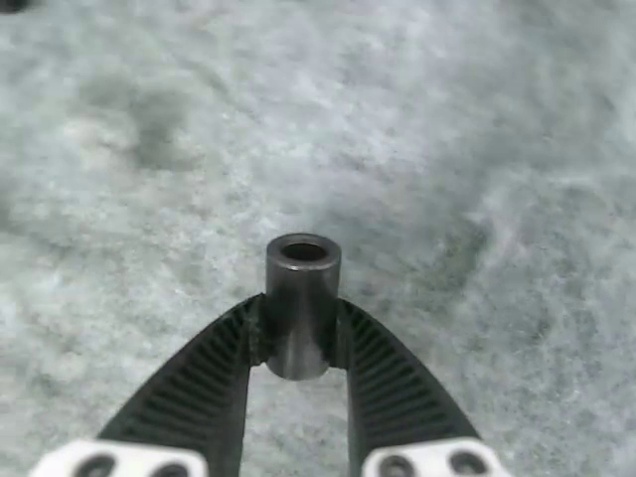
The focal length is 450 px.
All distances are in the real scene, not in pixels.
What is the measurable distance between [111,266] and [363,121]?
87 mm

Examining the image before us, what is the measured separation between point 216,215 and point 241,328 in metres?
0.039

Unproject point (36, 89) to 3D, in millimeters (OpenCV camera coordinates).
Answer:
(-83, -43, 128)

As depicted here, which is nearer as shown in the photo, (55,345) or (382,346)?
(382,346)

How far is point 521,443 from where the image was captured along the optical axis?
149 mm

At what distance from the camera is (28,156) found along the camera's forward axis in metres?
0.130

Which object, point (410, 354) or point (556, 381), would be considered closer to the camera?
point (410, 354)

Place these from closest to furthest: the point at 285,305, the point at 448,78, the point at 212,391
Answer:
the point at 212,391
the point at 285,305
the point at 448,78

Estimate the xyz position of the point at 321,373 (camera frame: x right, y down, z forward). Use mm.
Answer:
(-2, 36, 121)

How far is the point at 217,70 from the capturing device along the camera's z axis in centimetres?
13.0

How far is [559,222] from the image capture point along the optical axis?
0.140 meters

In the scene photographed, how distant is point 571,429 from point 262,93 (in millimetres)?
147

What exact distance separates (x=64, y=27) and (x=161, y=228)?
62 mm

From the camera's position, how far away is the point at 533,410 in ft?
0.485

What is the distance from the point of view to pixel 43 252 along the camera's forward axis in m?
0.133

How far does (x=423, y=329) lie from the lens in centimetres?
14.3

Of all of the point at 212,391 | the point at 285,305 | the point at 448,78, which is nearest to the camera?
the point at 212,391

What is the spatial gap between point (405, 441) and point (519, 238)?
0.083m

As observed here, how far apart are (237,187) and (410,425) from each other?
83 millimetres

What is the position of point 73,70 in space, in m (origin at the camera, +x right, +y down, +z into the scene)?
(-0.072, -0.048, 0.128)

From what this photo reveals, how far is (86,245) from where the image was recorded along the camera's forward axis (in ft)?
0.440

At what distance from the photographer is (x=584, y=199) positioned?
13.9cm

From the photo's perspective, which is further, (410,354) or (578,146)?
(578,146)
